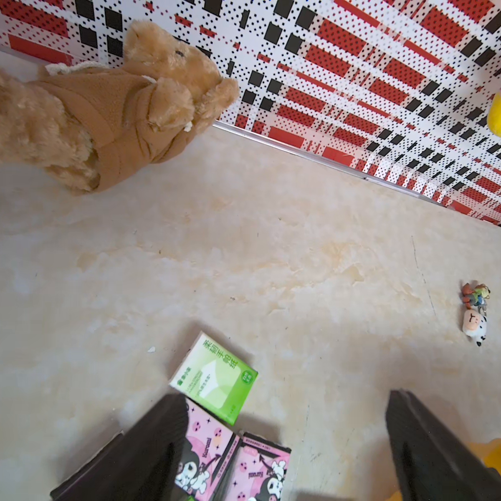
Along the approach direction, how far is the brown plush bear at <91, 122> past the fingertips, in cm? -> Still 20.7 centimeters.
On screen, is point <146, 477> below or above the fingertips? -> Point <146, 477> appears below the fingertips in the image.
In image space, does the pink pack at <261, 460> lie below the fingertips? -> Yes.
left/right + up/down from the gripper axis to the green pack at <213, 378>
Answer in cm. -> Move the gripper 7.1 centimeters left and 14.6 centimeters down.
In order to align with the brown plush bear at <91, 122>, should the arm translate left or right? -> Confirmed: left.
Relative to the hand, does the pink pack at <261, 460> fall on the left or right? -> Left, as far as I can tell.
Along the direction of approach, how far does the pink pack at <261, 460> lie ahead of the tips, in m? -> About 0.092 meters.
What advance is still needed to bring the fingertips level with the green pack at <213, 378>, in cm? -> About 13.2 centimeters along the axis.
